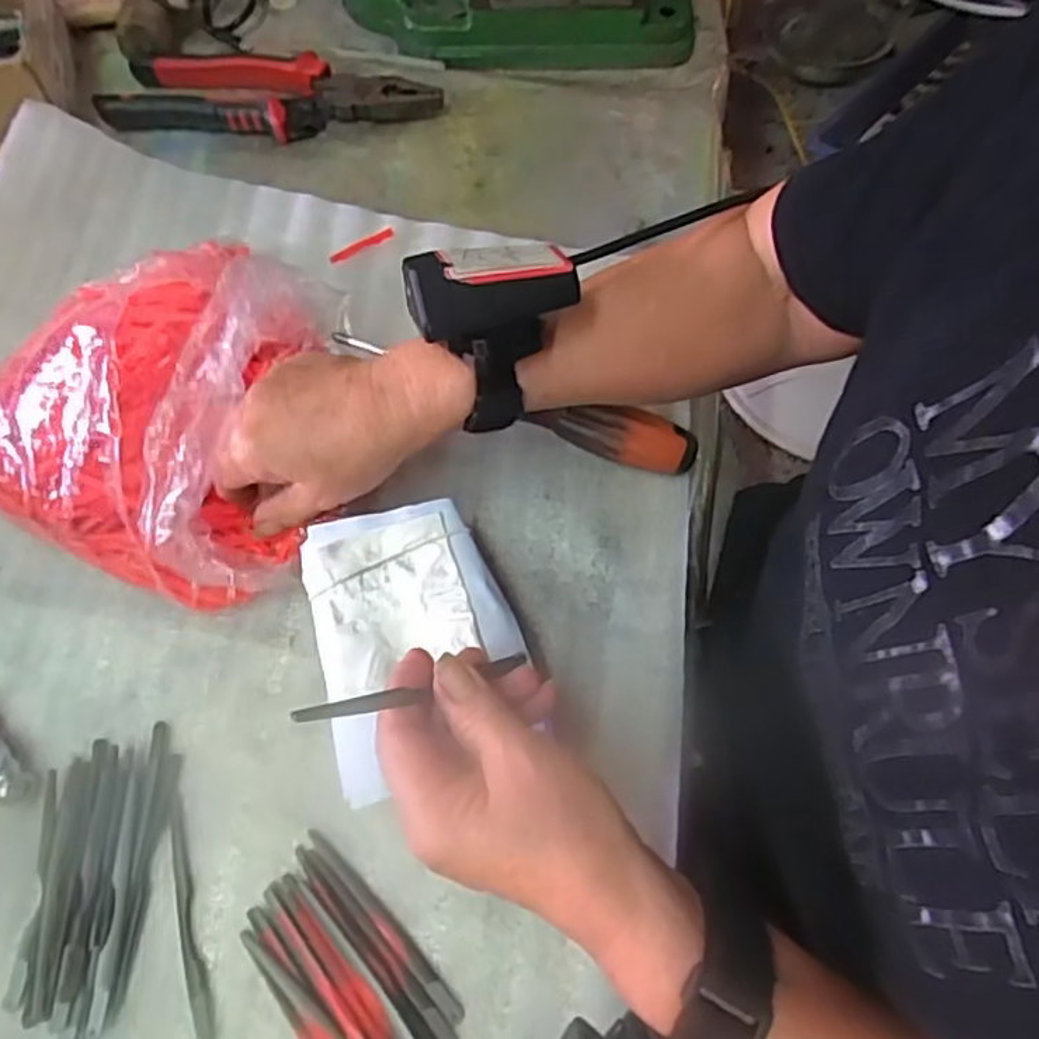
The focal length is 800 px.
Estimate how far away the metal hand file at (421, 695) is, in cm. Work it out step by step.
Edge pixels: (292, 721), (525, 663)
True size across the view ≈ 9.1 cm
Apparent size = √((525 - 292)² + (721 - 663)²) = 240 px
Depth = focal length · true size / apparent size = 800 · 9.1 / 240 = 30.3 cm
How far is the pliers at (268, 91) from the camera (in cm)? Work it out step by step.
Edge pixels: (94, 104), (444, 93)
True size across the view ≈ 23.8 cm
Apparent size = √((444 - 94)² + (104 - 93)²) = 350 px
Depth = focal length · true size / apparent size = 800 · 23.8 / 350 = 54.4 cm
